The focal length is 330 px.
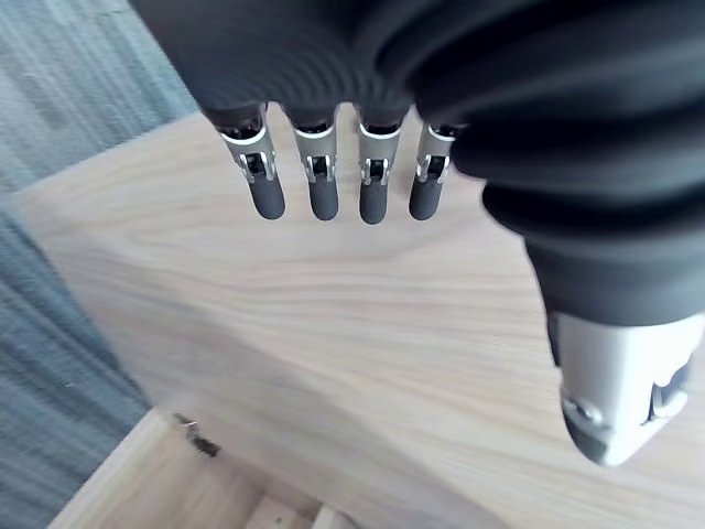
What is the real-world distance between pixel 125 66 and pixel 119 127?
12.1 centimetres

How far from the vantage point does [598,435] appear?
6.1cm

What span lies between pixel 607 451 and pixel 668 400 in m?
0.01

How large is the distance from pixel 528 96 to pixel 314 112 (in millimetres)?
59

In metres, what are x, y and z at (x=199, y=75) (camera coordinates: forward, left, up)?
(0.063, 0.031, 0.037)

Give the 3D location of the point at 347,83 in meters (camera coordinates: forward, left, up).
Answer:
(0.061, 0.003, 0.035)

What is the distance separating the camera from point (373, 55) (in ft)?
0.17

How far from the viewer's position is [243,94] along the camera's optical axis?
6.8 cm

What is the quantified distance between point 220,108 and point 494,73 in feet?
0.20

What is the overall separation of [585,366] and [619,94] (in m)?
0.04

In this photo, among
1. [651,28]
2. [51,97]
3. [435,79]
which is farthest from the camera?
[51,97]

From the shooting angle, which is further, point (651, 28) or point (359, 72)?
point (359, 72)

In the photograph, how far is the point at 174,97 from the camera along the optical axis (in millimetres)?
758

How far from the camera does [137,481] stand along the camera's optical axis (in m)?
0.59

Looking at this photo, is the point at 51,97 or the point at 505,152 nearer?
the point at 505,152

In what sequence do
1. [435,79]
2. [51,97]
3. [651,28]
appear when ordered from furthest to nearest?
[51,97], [435,79], [651,28]

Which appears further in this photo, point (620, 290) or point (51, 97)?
point (51, 97)

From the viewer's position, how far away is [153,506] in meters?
0.61

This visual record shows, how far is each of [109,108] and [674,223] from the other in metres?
0.83

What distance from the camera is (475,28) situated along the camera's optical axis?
44 mm

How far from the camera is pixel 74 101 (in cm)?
57.1

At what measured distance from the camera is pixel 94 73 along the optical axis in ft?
1.96

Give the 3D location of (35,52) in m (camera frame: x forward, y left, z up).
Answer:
(0.521, 0.522, 0.352)
